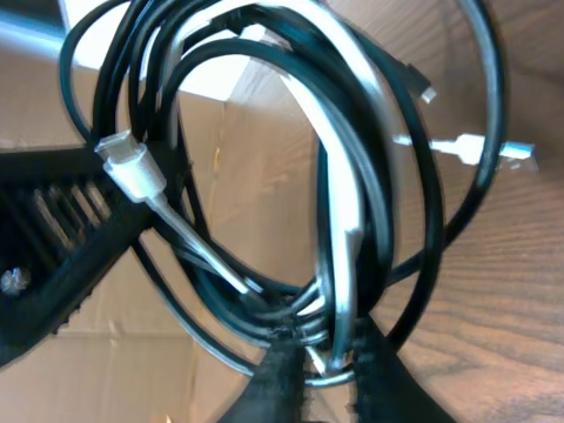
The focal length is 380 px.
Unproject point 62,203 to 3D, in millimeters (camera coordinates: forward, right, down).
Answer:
(131, -72, -3)

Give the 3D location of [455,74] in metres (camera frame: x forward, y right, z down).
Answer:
(0.236, 0.112, -0.089)

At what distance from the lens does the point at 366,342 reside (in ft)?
0.258

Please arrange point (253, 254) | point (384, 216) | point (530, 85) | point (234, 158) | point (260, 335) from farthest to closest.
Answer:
point (234, 158) > point (253, 254) > point (530, 85) > point (260, 335) > point (384, 216)

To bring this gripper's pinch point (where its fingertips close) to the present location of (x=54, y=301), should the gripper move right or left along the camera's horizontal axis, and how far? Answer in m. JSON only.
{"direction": "left", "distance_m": 0.077}

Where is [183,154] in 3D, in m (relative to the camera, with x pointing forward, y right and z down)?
(0.145, -0.036, -0.021)

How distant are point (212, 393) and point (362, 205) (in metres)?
0.748

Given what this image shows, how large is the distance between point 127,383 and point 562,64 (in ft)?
3.176

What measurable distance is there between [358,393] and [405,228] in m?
0.213

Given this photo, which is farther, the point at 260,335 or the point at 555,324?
the point at 555,324

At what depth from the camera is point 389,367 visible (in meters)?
0.069

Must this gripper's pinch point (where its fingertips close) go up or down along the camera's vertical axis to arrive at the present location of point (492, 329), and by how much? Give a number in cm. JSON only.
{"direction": "down", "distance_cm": 2.6}

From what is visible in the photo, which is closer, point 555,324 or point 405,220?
point 555,324

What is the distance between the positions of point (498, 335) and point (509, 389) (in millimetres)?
25

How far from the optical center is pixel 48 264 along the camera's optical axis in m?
0.125

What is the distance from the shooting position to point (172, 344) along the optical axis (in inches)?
36.26

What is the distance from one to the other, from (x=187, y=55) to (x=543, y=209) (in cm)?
16.8

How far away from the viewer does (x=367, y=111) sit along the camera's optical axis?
0.292 ft

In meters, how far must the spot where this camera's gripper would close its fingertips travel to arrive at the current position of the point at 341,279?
0.019

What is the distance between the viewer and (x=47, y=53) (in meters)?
0.904

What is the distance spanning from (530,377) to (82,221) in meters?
0.197

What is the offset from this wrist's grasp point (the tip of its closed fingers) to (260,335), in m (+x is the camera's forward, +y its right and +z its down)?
(0.030, -0.014, 0.006)

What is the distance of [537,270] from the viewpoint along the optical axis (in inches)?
6.64

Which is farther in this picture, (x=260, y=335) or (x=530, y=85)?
(x=530, y=85)

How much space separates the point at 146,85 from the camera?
0.139 meters

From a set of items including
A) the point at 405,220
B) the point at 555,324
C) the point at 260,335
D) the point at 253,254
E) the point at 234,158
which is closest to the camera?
the point at 260,335

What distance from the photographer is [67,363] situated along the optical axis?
2.773ft
